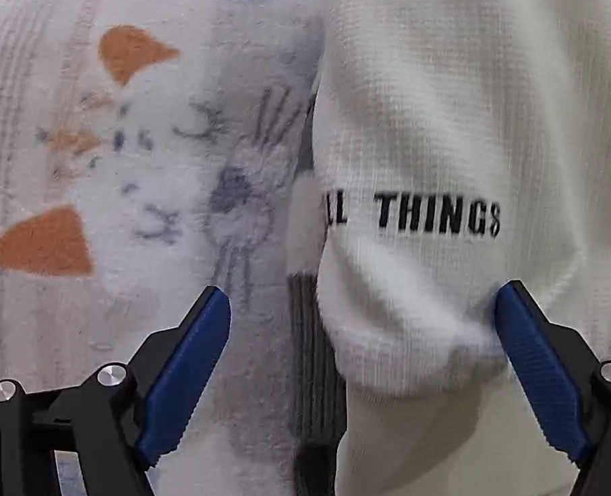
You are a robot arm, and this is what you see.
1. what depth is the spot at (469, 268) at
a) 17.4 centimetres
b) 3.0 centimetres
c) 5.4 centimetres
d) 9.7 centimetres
d)
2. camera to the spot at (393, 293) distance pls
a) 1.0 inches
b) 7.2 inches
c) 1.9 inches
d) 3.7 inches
d)
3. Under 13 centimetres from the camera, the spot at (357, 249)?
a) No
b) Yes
b)
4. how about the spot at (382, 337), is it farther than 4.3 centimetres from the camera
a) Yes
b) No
a)
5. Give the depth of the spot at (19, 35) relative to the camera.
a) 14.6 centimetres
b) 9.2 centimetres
a)
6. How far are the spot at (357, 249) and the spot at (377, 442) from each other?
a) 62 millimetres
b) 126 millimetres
a)
